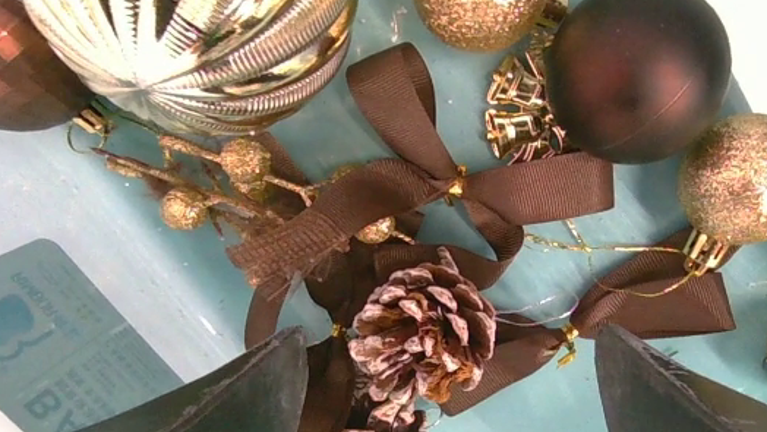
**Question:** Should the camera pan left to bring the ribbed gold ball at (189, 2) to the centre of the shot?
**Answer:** Yes

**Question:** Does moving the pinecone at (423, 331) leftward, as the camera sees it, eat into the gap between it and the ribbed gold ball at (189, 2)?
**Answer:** Yes

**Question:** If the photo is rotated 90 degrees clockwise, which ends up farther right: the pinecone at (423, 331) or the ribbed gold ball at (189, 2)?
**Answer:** The ribbed gold ball

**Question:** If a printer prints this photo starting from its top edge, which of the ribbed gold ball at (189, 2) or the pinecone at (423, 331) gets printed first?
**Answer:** The ribbed gold ball

